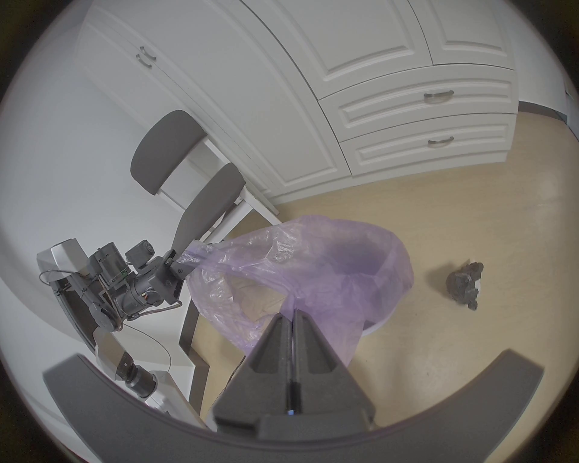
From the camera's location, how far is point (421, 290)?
1.247ft

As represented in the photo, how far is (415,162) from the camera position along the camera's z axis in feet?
1.694

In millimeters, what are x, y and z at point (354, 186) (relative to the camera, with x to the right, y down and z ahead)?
(330, -231, 743)

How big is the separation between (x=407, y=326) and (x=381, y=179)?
0.619 metres

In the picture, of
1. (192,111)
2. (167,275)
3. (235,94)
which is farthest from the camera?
(192,111)

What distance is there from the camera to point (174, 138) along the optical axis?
50.5cm

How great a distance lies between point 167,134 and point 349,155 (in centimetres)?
77.3

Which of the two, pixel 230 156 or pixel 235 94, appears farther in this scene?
pixel 230 156

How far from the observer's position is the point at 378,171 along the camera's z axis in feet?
2.054

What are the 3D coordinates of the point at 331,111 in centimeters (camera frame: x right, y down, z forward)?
(14.5, -41.4, 44.5)

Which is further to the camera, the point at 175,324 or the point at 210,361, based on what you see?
the point at 175,324

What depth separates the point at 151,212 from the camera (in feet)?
2.521

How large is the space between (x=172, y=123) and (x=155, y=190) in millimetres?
312

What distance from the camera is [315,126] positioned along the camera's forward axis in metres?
0.511

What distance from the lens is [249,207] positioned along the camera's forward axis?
1.530 ft

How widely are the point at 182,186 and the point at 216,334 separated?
3.075 feet

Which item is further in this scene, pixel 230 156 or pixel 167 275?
pixel 230 156

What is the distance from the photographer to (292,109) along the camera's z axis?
46.8 cm

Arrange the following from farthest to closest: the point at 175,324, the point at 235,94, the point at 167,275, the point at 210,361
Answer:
the point at 175,324
the point at 210,361
the point at 235,94
the point at 167,275

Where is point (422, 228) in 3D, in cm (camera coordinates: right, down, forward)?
(47.9, -1.3, 46.2)

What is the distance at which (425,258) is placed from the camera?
0.414 metres

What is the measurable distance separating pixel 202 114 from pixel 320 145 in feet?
1.721

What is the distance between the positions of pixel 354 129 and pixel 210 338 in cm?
127.6
